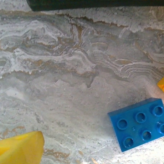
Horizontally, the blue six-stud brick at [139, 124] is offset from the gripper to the right.
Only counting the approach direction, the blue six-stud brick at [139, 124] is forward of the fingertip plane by 2.4 cm.
